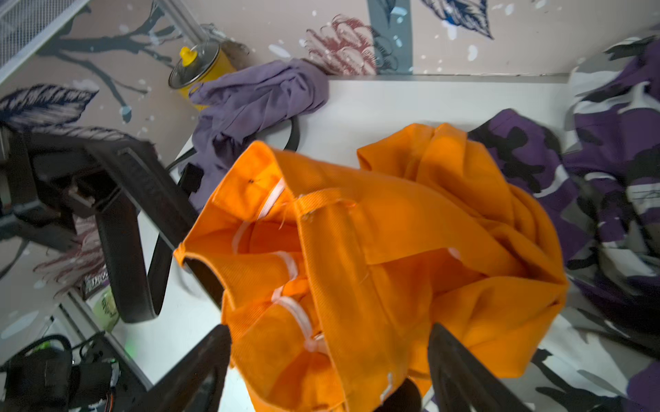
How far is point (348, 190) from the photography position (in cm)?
15.7

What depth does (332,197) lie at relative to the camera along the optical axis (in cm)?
14.6

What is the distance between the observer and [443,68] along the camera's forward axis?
496 millimetres

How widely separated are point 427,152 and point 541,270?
0.17 metres

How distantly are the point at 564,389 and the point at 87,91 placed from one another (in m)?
0.98

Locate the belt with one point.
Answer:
(121, 250)

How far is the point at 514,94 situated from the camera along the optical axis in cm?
40.7

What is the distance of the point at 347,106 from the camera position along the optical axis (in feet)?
1.75

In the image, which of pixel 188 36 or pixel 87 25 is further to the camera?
pixel 188 36

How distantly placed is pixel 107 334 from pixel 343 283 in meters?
0.64

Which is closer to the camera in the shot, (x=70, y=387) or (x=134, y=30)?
(x=70, y=387)

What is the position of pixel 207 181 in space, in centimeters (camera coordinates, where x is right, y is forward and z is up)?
(-29.0, 55.6, 4.9)

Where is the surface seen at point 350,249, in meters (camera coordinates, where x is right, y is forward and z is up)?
(0.013, 0.142, -0.026)

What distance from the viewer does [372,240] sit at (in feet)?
0.51

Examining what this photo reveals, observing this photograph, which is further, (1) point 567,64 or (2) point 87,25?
(2) point 87,25

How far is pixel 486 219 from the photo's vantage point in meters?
0.24

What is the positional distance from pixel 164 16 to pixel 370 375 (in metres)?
0.91

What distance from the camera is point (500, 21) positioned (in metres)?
0.39
